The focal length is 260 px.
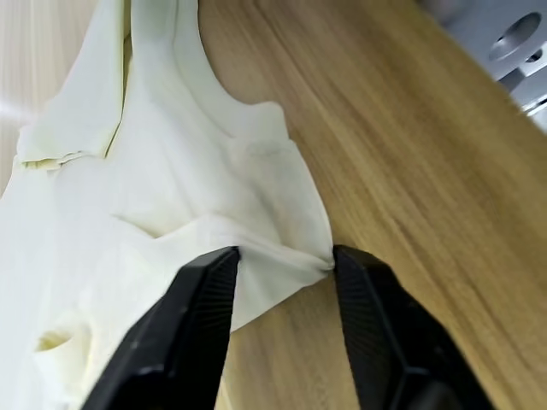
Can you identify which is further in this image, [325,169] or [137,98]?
[137,98]

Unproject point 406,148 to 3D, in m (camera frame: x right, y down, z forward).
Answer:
(0.045, -0.025, 0.090)

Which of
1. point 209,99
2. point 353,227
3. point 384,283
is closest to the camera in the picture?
point 384,283

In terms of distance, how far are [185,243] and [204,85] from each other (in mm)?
86

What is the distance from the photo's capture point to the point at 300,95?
11.1cm

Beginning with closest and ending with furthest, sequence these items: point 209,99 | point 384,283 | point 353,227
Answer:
point 384,283, point 353,227, point 209,99

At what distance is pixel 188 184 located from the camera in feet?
0.441

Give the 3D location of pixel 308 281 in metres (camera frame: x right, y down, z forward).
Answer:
(0.012, 0.023, 0.101)

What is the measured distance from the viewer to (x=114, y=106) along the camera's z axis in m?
0.189

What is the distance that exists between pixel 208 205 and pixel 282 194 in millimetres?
40

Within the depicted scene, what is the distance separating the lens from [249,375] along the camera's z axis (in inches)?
4.43

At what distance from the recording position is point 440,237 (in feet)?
0.270

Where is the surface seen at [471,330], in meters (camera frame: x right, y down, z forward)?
(0.057, 0.032, 0.076)

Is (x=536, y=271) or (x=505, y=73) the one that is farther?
(x=505, y=73)

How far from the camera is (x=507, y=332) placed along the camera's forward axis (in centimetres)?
7.2

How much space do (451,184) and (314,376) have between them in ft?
0.274

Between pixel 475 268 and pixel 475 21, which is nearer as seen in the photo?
pixel 475 268

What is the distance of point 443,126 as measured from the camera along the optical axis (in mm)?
85

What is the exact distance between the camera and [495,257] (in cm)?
7.5

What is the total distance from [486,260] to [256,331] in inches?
3.42

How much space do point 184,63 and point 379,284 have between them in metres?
0.159

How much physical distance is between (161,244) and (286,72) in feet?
0.350

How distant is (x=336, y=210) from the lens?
0.098 metres
